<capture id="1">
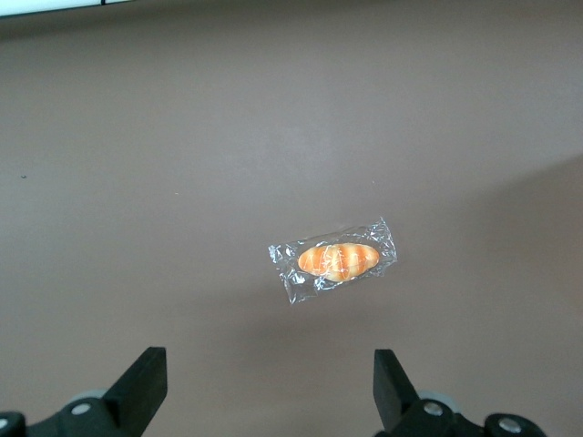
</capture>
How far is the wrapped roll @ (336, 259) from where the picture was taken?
605 mm
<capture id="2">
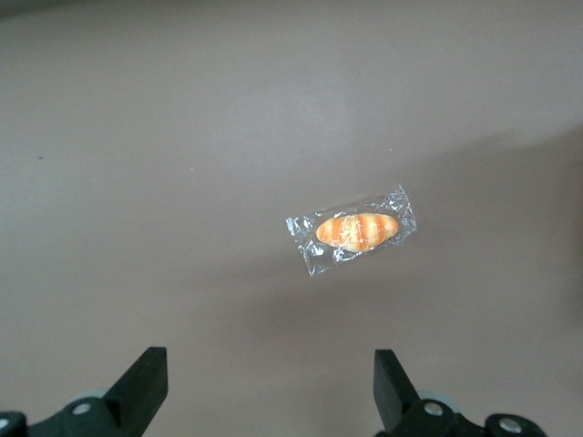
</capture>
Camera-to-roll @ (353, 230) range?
600 mm
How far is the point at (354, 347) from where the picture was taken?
639 mm
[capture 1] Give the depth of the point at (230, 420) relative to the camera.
637 mm
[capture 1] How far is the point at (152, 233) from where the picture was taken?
612 mm
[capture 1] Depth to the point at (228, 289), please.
619 mm
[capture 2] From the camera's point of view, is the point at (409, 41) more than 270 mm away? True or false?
true
